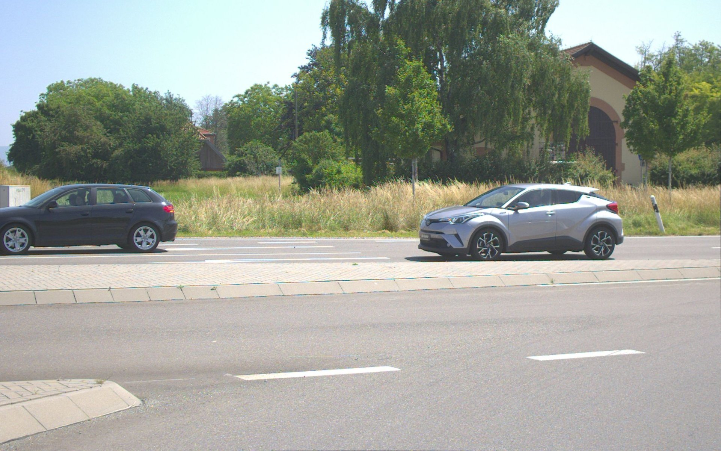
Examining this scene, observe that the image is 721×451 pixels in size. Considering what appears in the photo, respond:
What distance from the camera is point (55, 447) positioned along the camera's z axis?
302 inches

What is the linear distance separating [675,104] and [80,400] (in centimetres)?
3812

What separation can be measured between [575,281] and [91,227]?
10092 millimetres

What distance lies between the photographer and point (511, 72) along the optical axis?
60.3 meters

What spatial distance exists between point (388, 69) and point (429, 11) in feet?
26.4

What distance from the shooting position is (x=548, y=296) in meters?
18.7

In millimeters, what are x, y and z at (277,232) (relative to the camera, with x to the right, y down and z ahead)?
(-2094, 303, 33500)

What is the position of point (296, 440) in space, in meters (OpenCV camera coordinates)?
(-0.39, 1.37, 8.10)

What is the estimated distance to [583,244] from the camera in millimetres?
25713

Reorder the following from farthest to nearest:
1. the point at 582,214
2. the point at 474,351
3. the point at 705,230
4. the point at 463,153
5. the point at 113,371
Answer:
the point at 463,153
the point at 705,230
the point at 582,214
the point at 474,351
the point at 113,371

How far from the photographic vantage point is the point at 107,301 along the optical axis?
1681 centimetres

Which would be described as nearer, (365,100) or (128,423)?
(128,423)

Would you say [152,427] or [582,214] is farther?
[582,214]

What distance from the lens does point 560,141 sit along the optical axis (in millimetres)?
66359

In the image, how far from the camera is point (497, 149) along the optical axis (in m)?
71.0

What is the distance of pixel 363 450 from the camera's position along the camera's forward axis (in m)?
7.89

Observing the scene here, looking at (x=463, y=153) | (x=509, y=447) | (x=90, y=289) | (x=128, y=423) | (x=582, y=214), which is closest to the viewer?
(x=509, y=447)

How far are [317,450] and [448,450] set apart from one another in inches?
32.0

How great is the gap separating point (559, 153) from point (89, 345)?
5553 centimetres

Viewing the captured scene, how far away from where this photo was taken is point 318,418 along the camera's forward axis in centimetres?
896

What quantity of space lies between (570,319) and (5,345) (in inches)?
271

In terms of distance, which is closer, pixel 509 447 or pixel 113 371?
pixel 509 447

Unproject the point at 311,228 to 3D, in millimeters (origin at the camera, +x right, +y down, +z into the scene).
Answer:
(-1287, 209, 35215)
